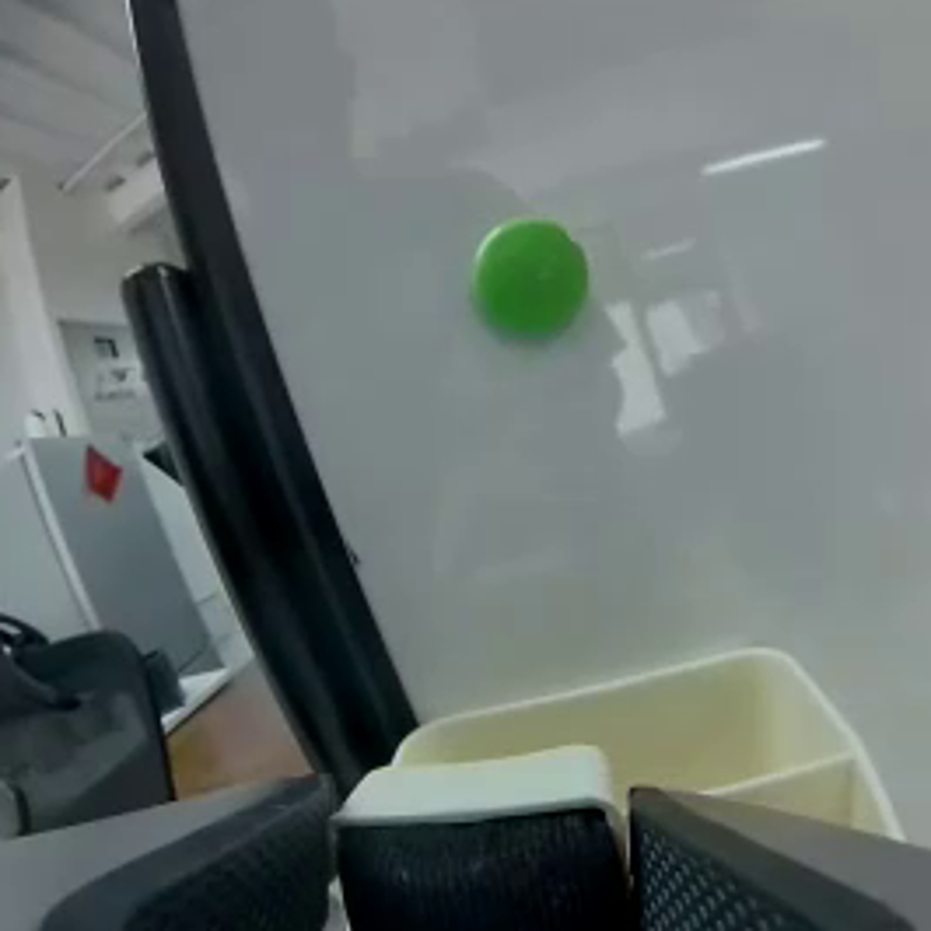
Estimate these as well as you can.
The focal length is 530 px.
**Question:** Is the green magnet located at (x=530, y=274) small enough across to fit a 7.3cm opening? Yes or no?
**Answer:** Yes

**Question:** please estimate depth for the green magnet located at (x=530, y=274)
**Answer:** Approximately 13.9cm

